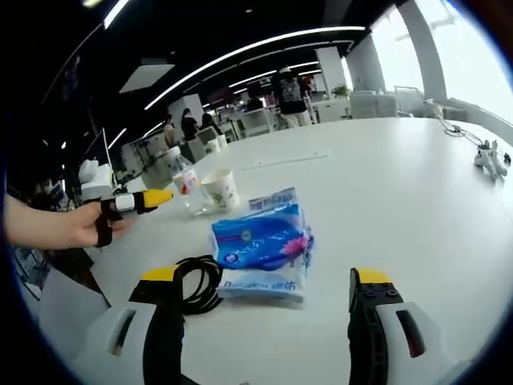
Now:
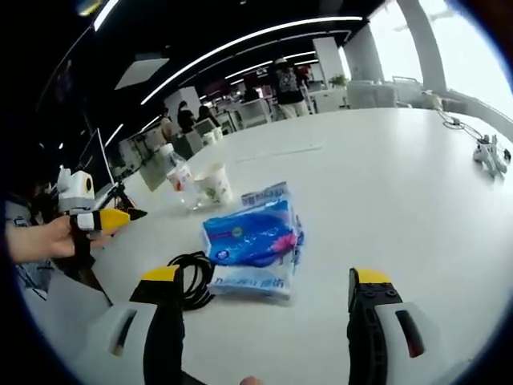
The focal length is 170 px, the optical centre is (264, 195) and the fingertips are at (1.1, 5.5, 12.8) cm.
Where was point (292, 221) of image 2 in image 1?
[302, 224]
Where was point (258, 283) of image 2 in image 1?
[269, 286]
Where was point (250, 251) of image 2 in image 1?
[259, 254]
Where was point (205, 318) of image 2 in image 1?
[212, 322]
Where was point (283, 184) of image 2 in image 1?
[291, 189]
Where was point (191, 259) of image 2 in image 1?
[197, 263]
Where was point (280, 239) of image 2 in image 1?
[289, 242]
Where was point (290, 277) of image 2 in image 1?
[302, 280]
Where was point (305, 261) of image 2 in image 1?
[316, 264]
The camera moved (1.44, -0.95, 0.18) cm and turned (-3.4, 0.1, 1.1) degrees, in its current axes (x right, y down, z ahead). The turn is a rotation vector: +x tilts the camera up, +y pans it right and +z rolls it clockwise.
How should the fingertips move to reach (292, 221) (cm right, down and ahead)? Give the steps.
In image 1: (302, 224)
Lens distortion: small
Without the rotation = (302, 224) rotated by (3.4, -0.1, -1.1) degrees = (302, 213)
Parallax in x = 302 − 292 = 10 px
Pixels from centre = 302 − 264 = 38 px
Depth = (focal length × move right − pixels from centre × move ahead) / parallax = (170 × 1.44 − 38 × 0.18) / 10 = (244.8 − 6.84) / 10 = 237.96 / 10 = 23.8 cm
Right of the camera = (x − centre x) × depth / focal length = (292 − 264) × 23.8 / 170 = 3.9 cm
Down from the camera = (y − centre y) × depth / focal length = (221 − 195) × 23.8 / 170 = 3.6 cm
From the fingertips = (right, down, depth) − fingertips = (3.9, 3.6, 23.8) − (1.1, 5.5, 12.8) = (2.8, -1.9, 11.0) cm
Is that point where the fingertips would close? no
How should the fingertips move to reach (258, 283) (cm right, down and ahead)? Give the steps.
In image 1: (269, 286)
Lens distortion: too large to triangulate
Estimated depth ≈ 18.3 cm
Right of the camera ≈ -0.7 cm
Down from the camera ≈ 10.5 cm
From the fingertips = (right, down, depth) − fingertips = (-0.7, 10.5, 18.3) − (1.1, 5.5, 12.8) = (-1.8, 5.0, 5.5) cm
Is that point where the fingertips would close? no
